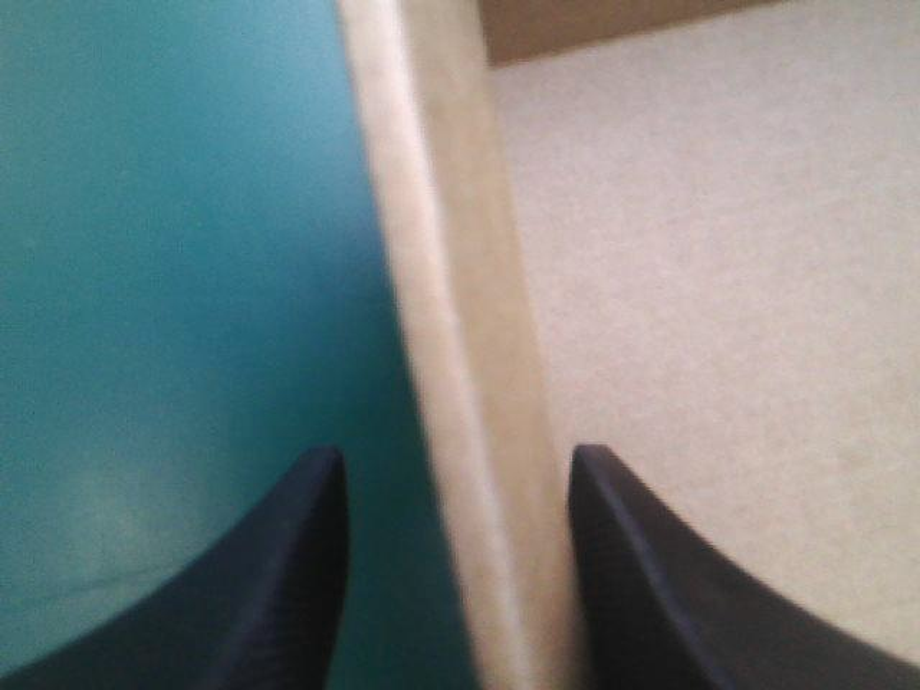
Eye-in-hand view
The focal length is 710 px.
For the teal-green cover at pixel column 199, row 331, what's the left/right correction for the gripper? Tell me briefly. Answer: Probably 5.2 cm left.
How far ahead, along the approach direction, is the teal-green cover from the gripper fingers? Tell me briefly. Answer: 3.2 cm along the approach axis.
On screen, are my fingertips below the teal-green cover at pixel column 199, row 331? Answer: Yes.
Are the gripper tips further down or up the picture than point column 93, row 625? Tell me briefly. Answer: The gripper tips are further up in the picture.
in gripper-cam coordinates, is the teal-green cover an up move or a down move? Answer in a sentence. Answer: Shift up, then it points at the teal-green cover.
